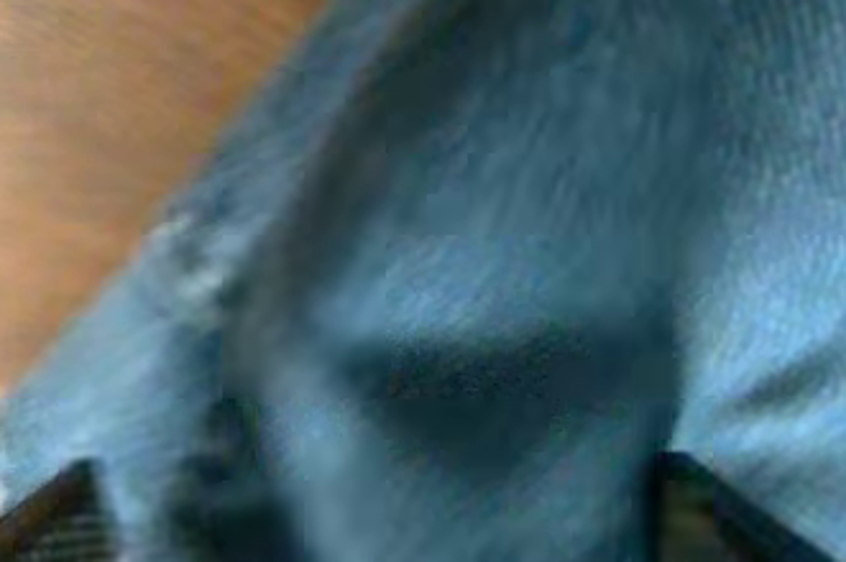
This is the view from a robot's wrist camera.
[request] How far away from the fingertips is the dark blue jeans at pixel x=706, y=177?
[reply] Measured at the fingertips, my distance to the dark blue jeans is 2 inches.
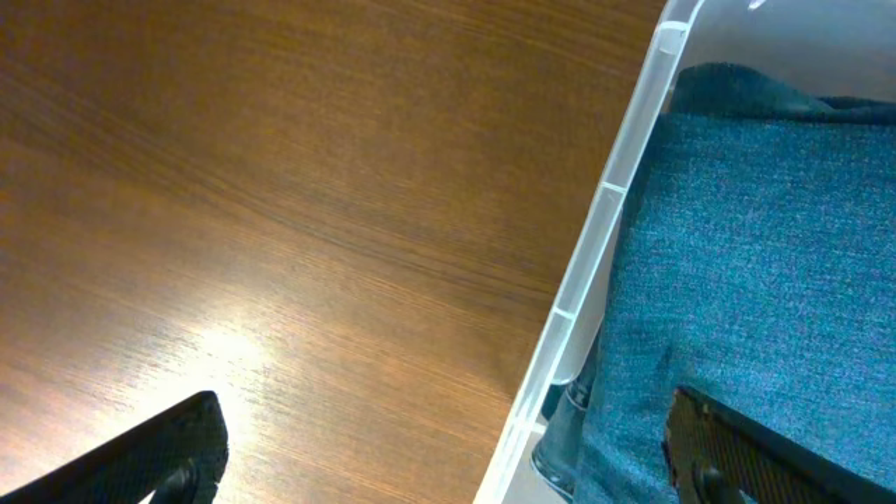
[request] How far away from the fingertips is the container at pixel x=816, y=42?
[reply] Measured at the fingertips, my distance to the container is 12 inches.
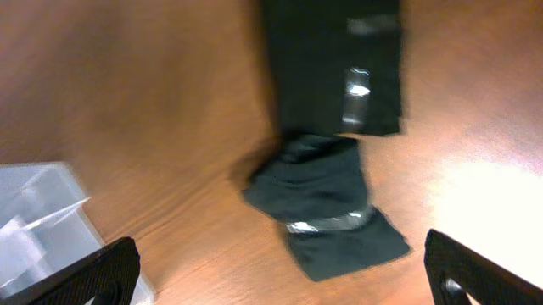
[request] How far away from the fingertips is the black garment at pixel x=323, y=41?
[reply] Measured at the fingertips, my distance to the black garment at pixel x=323, y=41 is 8 inches.
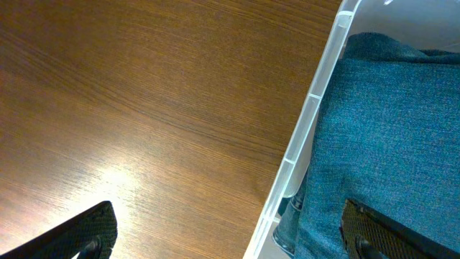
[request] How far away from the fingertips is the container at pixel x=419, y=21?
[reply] Measured at the fingertips, my distance to the container is 12 inches.
